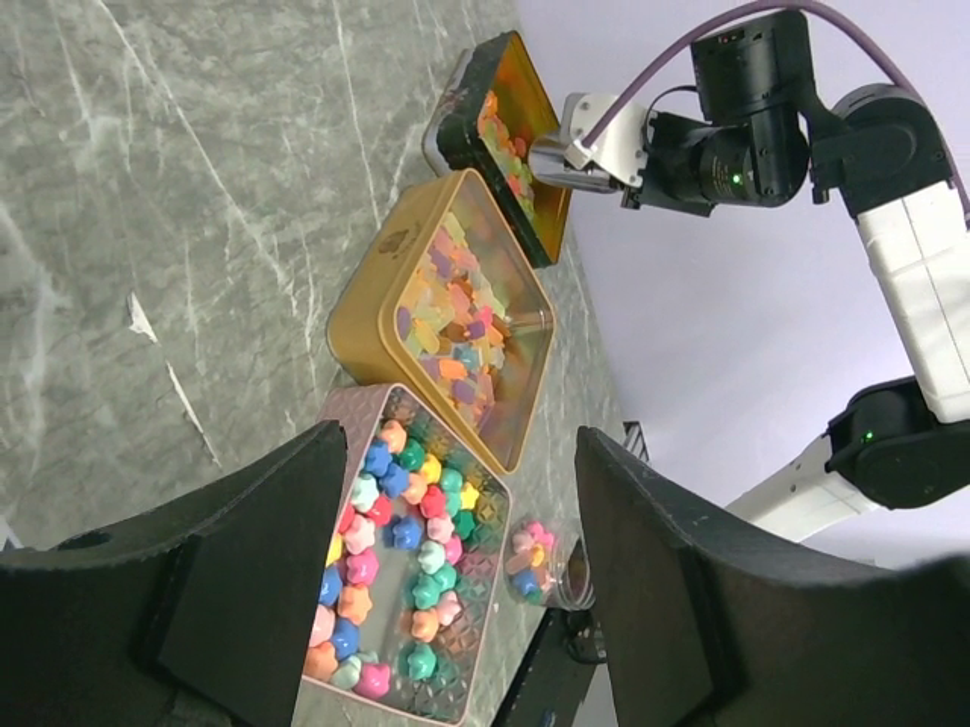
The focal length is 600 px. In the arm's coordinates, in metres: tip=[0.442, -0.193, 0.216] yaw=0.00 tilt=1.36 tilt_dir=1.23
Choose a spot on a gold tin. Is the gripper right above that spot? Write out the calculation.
Gold tin: pixel (372, 296)
Spot straight below the gripper: (78, 475)
Offset right in the image ≈ 0.139 m
Offset up in the image ≈ 0.127 m
Image right, in the arm's axes = (cos(yaw), sin(yaw)) = (cos(0.00), sin(0.00)) = (1.000, 0.000)
Image up, in the arm's axes = (-sin(yaw), cos(yaw)) = (0.000, 1.000)
Move = offset right * image right + offset up * image up = 0.139 * (1.000, 0.000) + 0.127 * (0.000, 1.000) = (0.139, 0.127) m
Goal = tip + move = (0.442, -0.193) + (0.139, 0.127) = (0.581, -0.066) m
Distance to move = sqrt(0.139^2 + 0.127^2) = 0.188 m
Lined up (within 0.02 m)? 0.188 >= 0.02, so no
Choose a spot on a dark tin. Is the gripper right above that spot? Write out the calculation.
Dark tin: pixel (472, 150)
Spot straight below the gripper: (78, 475)
Offset right in the image ≈ 0.224 m
Offset up in the image ≈ 0.285 m
Image right, in the arm's axes = (cos(yaw), sin(yaw)) = (cos(0.00), sin(0.00)) = (1.000, 0.000)
Image up, in the arm's axes = (-sin(yaw), cos(yaw)) = (0.000, 1.000)
Move = offset right * image right + offset up * image up = 0.224 * (1.000, 0.000) + 0.285 * (0.000, 1.000) = (0.224, 0.285) m
Goal = tip + move = (0.442, -0.193) + (0.224, 0.285) = (0.666, 0.092) m
Distance to move = sqrt(0.224^2 + 0.285^2) = 0.362 m
Lined up (within 0.02 m)? 0.362 >= 0.02, so no
